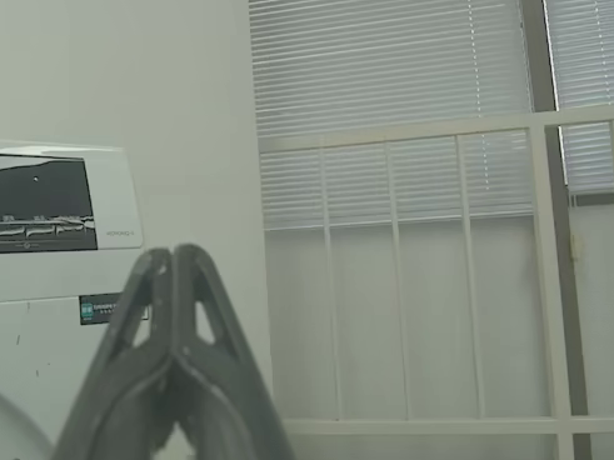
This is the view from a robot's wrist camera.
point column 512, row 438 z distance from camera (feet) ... 5
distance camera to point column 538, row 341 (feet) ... 5
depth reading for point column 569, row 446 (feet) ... 5
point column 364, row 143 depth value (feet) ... 5
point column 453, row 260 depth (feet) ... 5
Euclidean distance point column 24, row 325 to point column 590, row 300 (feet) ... 5
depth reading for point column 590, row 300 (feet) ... 5
